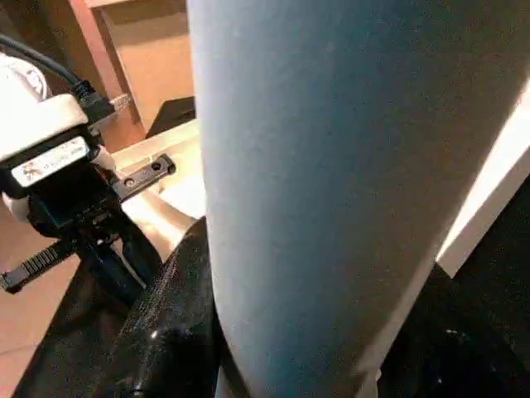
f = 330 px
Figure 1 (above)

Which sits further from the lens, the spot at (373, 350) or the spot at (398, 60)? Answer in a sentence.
It would be the spot at (373, 350).
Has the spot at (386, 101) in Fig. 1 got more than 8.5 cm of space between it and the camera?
no
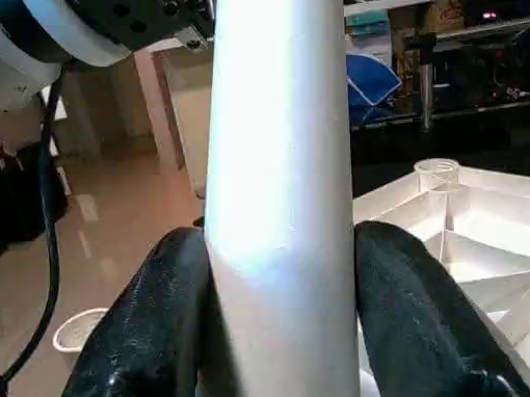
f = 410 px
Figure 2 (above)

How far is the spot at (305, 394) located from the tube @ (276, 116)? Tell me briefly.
Best guess: 6.6 cm.
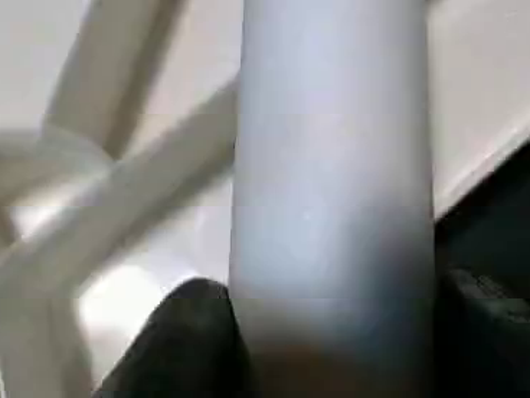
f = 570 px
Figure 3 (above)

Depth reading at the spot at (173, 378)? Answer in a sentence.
The depth is 7.2 cm.
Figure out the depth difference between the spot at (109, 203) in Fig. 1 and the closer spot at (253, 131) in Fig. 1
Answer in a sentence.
I'd say 15.1 cm.
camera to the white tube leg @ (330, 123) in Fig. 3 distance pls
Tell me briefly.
Somewhere near 10.5 cm.
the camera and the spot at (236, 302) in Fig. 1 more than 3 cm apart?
yes
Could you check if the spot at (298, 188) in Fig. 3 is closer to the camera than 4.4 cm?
no
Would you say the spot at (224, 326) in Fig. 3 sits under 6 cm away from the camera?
no
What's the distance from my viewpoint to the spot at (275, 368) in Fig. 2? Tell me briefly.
Approximately 9.1 cm.
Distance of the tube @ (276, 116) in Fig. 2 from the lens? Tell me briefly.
10.4 cm.
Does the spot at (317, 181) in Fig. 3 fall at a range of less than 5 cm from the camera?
no
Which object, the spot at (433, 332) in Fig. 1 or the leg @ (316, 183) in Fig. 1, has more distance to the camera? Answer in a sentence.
I think the spot at (433, 332) in Fig. 1.
